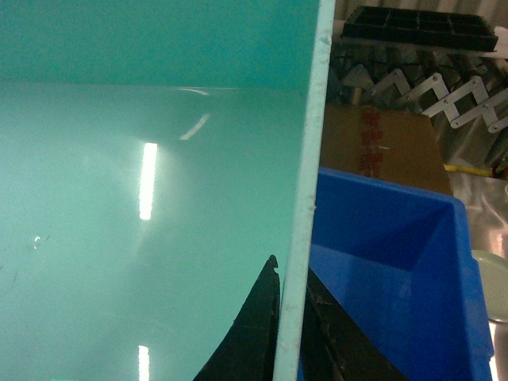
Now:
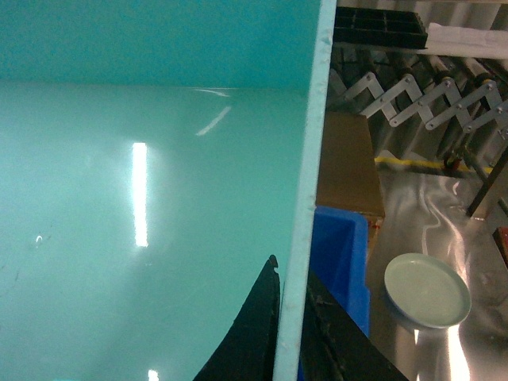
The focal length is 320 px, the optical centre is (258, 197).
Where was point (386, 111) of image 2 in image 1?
[449, 112]
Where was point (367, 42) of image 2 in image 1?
[432, 43]
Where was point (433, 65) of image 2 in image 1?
[500, 68]
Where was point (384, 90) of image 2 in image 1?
[449, 92]
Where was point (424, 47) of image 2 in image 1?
[493, 50]
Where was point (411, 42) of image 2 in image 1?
[481, 45]
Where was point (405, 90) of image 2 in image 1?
[471, 92]
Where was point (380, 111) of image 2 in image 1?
[442, 112]
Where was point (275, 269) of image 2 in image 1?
on the gripper
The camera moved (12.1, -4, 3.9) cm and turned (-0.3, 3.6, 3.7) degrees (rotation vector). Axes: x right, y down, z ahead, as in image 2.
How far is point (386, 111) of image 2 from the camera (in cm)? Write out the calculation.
Match in image 1: (449, 112)
Lens distortion: small
Corrected for the turn = (449, 112) rotated by (0.3, -3.6, -3.7) degrees = (417, 102)
Shift in x = 417 - 386 = 31 px
Pixels from centre = 417 - 258 = 159 px
Depth = (focal length × move right - pixels from centre × move ahead) / shift = (320 × 12.1 - 159 × 3.9) / 31 = (3872 - 620.1) / 31 = 3251.9 / 31 = 104.9 cm
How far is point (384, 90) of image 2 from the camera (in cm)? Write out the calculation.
Match in image 1: (449, 92)
Lens distortion: small
Corrected for the turn = (449, 92) rotated by (0.3, -3.6, -3.7) degrees = (416, 83)
Shift in x = 416 - 384 = 32 px
Pixels from centre = 416 - 258 = 158 px
Depth = (focal length × move right - pixels from centre × move ahead) / shift = (320 × 12.1 - 158 × 3.9) / 32 = (3872 - 616.2) / 32 = 3255.8 / 32 = 101.7 cm
